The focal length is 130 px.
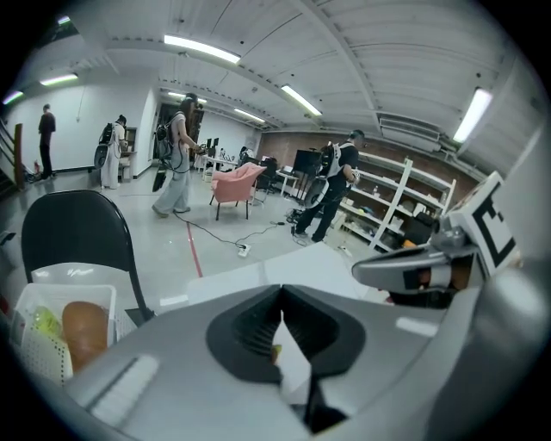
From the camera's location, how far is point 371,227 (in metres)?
2.820

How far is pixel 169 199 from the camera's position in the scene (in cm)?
135.2

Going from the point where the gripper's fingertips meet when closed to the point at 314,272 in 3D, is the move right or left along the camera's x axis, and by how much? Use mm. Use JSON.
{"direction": "right", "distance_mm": 187}

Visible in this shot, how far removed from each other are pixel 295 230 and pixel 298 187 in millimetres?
2703

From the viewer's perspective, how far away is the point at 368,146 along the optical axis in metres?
2.807

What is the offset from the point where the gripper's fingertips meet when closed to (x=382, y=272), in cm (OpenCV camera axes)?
(9.4, -0.2, -0.6)

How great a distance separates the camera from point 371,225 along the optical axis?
2826 millimetres

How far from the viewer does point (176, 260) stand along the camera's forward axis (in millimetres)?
917

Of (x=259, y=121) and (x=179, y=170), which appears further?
(x=259, y=121)

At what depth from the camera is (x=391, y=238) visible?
7.225ft

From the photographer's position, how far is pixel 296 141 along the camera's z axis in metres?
4.526

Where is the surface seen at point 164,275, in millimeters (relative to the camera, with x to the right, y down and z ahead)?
(-879, 420, 756)

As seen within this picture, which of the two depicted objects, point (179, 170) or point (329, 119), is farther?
point (329, 119)

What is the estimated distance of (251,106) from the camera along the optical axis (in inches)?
144.92

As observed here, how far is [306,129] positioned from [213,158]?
134.24 inches

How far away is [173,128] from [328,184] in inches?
76.75

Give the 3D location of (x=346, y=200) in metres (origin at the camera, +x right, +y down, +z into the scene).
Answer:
(1.607, -0.486, 2.908)

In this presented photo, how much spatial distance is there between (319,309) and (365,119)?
407.7cm

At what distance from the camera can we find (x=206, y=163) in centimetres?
348.3

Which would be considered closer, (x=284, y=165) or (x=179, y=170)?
(x=179, y=170)

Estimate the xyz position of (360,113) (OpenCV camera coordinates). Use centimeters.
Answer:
(192.4, -256.7, 226.9)

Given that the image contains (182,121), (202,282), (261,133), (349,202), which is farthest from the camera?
(261,133)

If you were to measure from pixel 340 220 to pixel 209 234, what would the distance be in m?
2.663

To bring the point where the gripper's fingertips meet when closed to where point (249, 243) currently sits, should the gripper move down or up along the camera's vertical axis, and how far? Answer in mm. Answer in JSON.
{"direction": "down", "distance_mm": 215}

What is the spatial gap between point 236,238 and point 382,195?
3.300 meters

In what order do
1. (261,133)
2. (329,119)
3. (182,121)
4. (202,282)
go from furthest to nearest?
(261,133) → (329,119) → (182,121) → (202,282)

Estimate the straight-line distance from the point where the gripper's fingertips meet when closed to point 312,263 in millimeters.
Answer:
704
